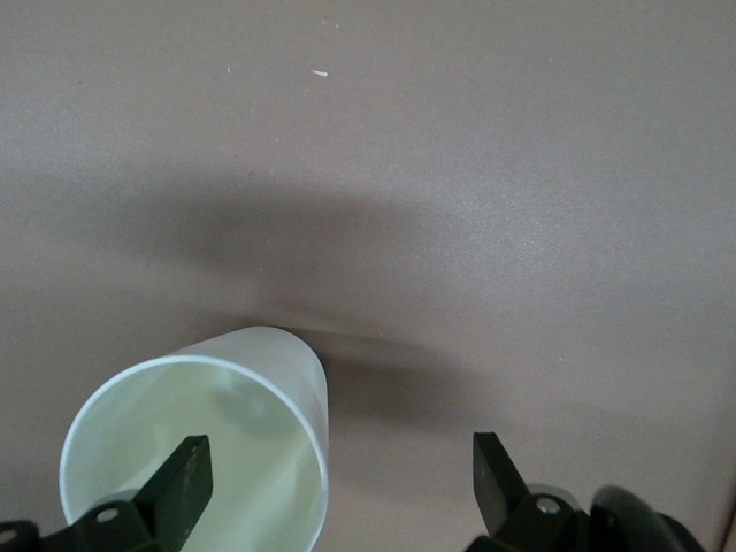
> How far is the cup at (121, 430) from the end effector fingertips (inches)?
Around 2.9in.
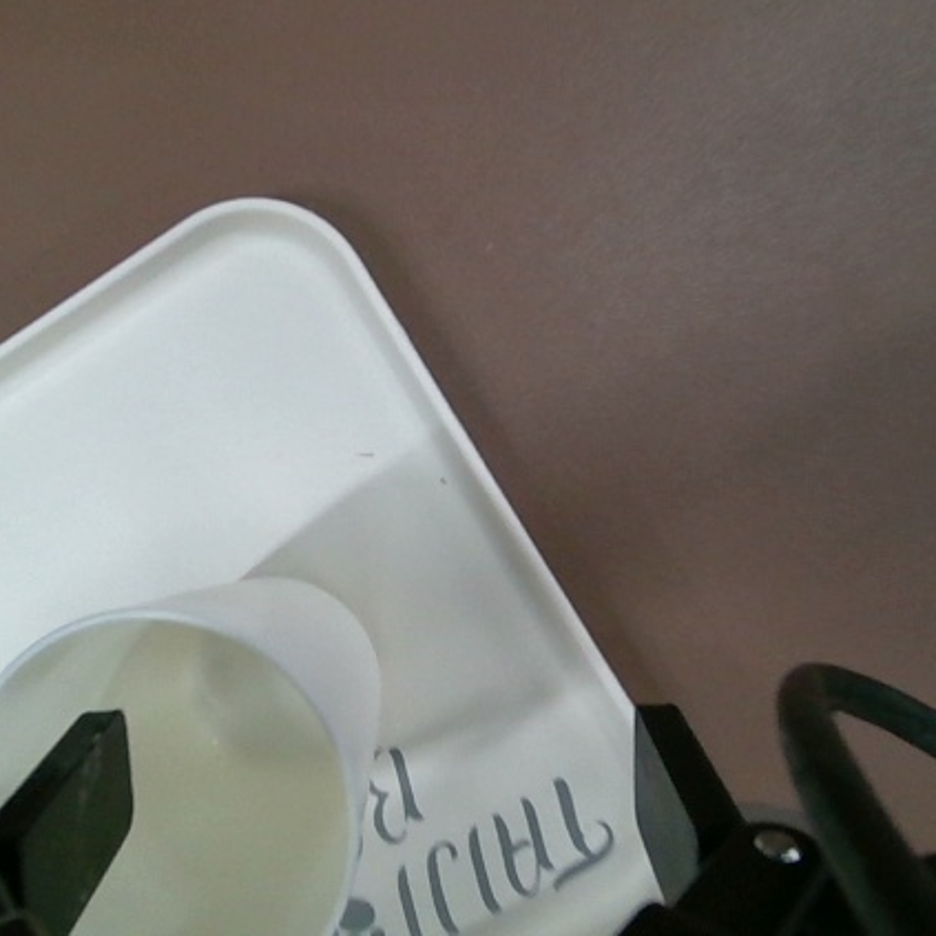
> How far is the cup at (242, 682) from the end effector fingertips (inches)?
Around 3.1in.
